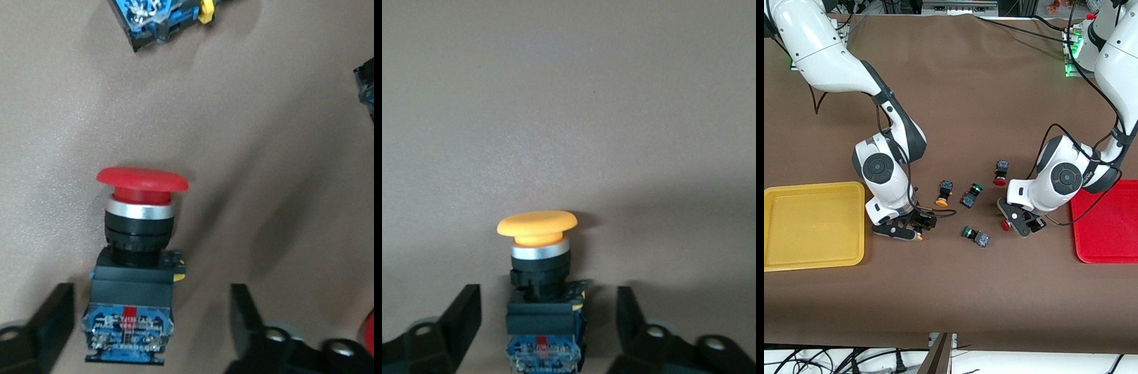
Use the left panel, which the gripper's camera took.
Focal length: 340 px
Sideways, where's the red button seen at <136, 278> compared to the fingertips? 0.4 cm left
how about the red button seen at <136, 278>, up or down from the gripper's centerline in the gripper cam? up
